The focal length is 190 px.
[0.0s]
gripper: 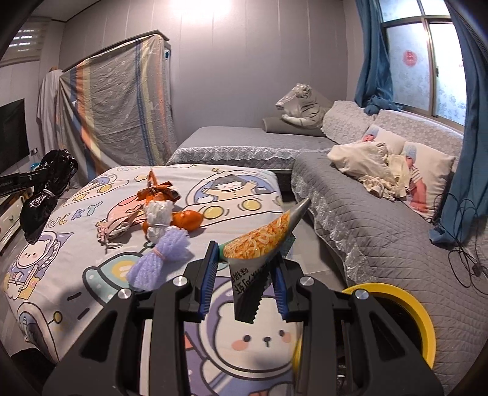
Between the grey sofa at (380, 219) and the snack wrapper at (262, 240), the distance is 73cm.
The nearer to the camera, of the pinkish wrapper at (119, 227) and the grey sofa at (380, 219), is the pinkish wrapper.
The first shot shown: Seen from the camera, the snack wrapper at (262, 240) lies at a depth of 9cm.
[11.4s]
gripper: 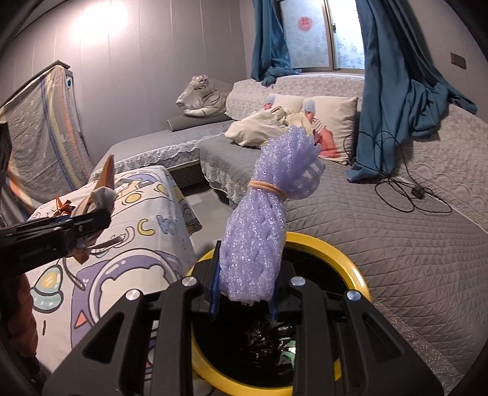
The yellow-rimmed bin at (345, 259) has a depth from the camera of 25cm.
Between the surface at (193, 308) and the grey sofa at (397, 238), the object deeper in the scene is the grey sofa at (397, 238).
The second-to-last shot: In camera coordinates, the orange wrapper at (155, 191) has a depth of 41cm.
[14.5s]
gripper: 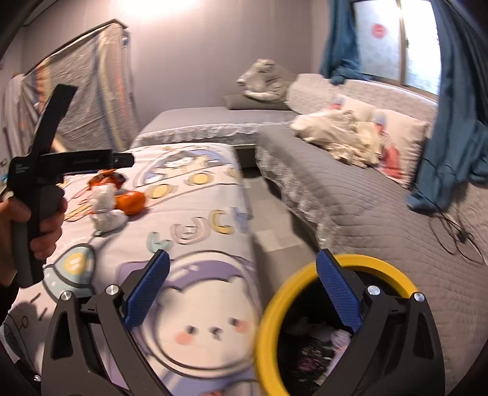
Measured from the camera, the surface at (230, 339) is 15cm away.
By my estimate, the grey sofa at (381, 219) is 48cm from the camera.
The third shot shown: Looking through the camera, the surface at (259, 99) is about 182cm away.
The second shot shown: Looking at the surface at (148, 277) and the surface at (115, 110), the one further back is the surface at (115, 110).
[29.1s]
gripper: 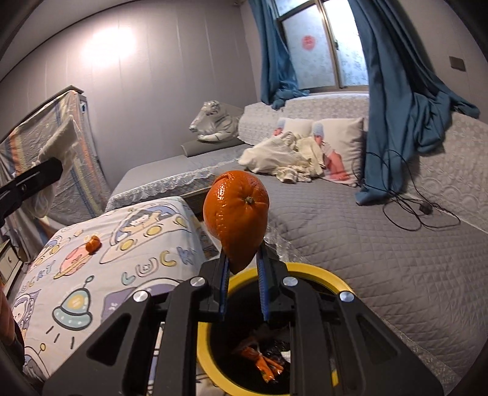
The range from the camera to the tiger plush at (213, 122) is 208cm.
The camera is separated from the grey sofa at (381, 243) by 45cm.
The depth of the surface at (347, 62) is 115cm.
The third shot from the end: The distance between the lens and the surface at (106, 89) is 143cm.
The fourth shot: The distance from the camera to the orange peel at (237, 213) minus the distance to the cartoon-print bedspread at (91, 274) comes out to -22cm.
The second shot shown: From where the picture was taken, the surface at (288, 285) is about 8cm away.
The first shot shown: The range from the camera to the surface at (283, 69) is 182cm.
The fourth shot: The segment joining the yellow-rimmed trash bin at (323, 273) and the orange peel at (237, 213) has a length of 29cm.
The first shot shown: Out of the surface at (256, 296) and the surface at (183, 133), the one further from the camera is the surface at (183, 133).
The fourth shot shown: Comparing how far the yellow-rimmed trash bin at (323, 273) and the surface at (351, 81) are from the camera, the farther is the surface at (351, 81).
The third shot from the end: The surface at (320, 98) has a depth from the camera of 92cm.
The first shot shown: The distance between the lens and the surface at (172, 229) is 32cm.
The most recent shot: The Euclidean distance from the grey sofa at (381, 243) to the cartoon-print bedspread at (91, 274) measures 81cm.
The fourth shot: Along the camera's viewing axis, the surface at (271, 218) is 78cm out.
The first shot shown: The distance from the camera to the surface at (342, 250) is 71cm.
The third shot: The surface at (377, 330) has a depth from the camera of 4cm.
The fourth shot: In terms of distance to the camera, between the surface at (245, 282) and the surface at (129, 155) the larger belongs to the surface at (129, 155).
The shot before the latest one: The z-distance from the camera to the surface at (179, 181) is 38cm.
